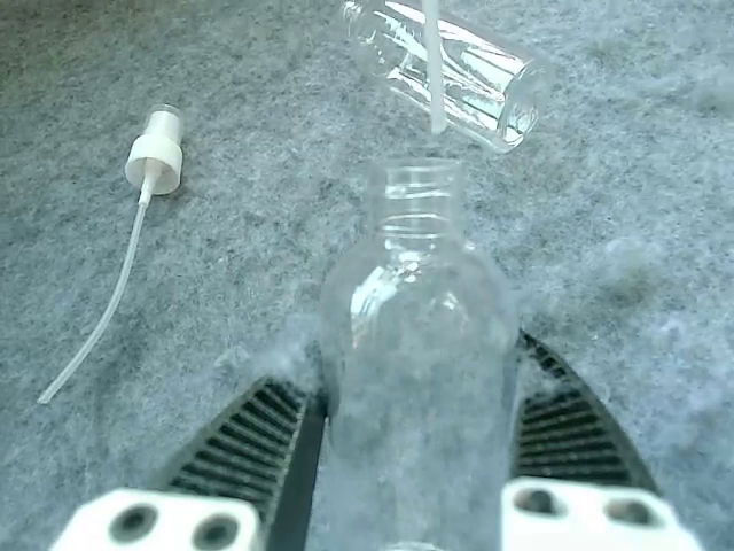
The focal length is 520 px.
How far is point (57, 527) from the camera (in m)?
0.167
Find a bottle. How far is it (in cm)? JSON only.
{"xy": [419, 327], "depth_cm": 9.6}
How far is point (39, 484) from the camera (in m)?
0.175
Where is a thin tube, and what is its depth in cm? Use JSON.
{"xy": [60, 381], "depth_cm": 19.0}
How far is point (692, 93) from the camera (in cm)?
23.6
